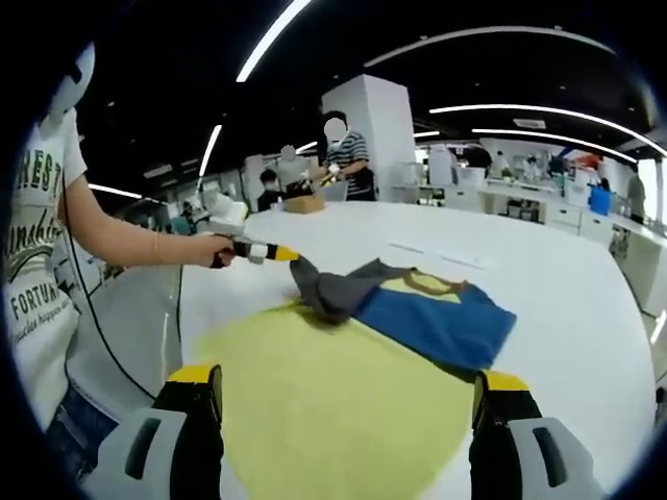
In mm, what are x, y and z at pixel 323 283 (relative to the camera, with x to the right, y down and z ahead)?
(-35, 26, 362)

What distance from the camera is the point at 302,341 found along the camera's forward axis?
297mm

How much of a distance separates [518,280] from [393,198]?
2.807 meters

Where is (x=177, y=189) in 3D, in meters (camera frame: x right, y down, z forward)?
(-3.945, -1.868, 3.857)

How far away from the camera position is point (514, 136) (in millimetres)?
3588

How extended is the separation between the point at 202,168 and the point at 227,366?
18.079 ft

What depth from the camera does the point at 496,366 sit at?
0.647 ft

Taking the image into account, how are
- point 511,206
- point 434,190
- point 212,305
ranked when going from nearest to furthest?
point 212,305 < point 434,190 < point 511,206

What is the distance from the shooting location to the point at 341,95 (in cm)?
270.5

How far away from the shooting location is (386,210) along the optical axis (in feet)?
3.536

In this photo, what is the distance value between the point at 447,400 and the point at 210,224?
43.3 centimetres

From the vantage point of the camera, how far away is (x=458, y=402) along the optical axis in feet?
0.557

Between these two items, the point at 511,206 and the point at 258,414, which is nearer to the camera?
the point at 258,414

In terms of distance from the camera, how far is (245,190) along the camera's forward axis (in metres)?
4.597

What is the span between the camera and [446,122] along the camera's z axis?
4322 millimetres

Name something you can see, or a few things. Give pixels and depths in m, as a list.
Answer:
- yellow template (334, 401): 0.202 m
- grey sleeve (325, 290): 0.352 m
- garment (433, 313): 0.297 m
- cardboard box (302, 204): 1.340 m

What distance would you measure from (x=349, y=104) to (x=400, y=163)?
122.2 cm

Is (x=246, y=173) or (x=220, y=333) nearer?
(x=220, y=333)
